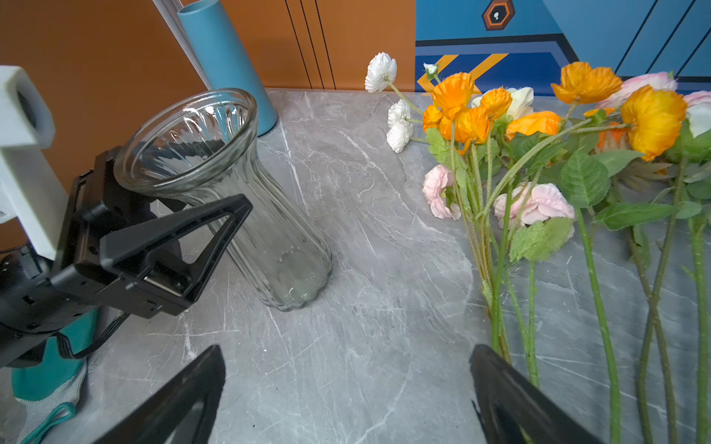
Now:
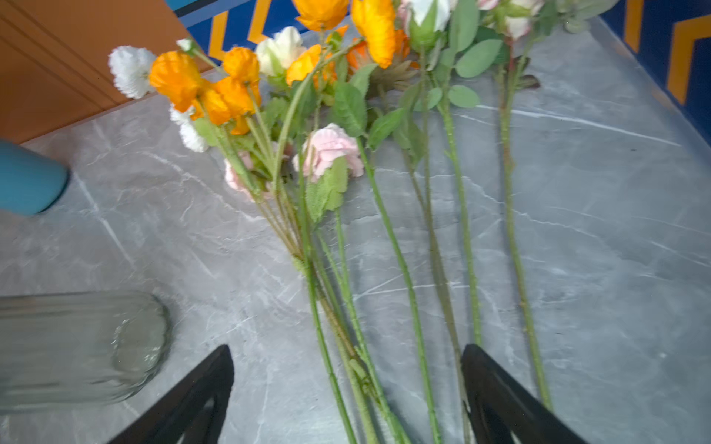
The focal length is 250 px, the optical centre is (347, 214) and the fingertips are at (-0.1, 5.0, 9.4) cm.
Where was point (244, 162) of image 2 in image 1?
[451, 178]
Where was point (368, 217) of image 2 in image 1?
[557, 286]
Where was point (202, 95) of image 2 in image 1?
[459, 113]
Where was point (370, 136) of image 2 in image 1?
[601, 214]
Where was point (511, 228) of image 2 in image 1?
out of view
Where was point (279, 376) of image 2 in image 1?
[420, 379]
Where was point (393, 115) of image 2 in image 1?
[653, 207]
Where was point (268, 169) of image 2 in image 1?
[465, 193]
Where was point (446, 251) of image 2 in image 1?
[658, 370]
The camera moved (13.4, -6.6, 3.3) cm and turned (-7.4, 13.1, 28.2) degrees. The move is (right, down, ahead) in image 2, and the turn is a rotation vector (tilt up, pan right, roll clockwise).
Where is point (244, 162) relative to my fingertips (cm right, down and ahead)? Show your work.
Same point in image 1: (451, 178)
Lens distortion: small
Without the rotation = (451, 178) rotated by (7.4, -13.1, -28.2) degrees = (358, 117)
Disparity in x = 358 − 244 = 114 px
Pixels from centre = 358 − 347 = 11 px
Depth = (focal length × move right − pixels from centre × move ahead) / disparity = (250 × 13.4 − 11 × 3.3) / 114 = (3350 − 36.3) / 114 = 3313.7 / 114 = 29.1 cm
Right of the camera ≈ -11.9 cm
Down from the camera ≈ -5.7 cm
Offset = (right, down, depth) − fingertips = (-11.9, -5.7, 29.1) − (-0.1, 5.0, 9.4) = (-11.8, -10.7, 19.7) cm
Between the fingers? no
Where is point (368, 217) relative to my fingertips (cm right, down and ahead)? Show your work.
Same point in image 1: (557, 286)
Lens distortion: small
Without the rotation = (557, 286) rotated by (7.4, -13.1, -28.2) degrees = (475, 167)
Disparity in x = 475 − 368 = 107 px
Pixels from centre = 475 − 347 = 128 px
Depth = (focal length × move right − pixels from centre × move ahead) / disparity = (250 × 13.4 − 128 × 3.3) / 107 = (3350 − 422.4) / 107 = 2927.6 / 107 = 27.4 cm
Right of the camera = (x − centre x) × depth / focal length = (368 − 347) × 27.4 / 250 = 2.3 cm
Down from the camera = (y − centre y) × depth / focal length = (217 − 214) × 27.4 / 250 = 0.3 cm
Offset = (right, down, depth) − fingertips = (2.3, 0.3, 27.4) − (-0.1, 5.0, 9.4) = (2.4, -4.7, 18.0) cm
Between the fingers? no
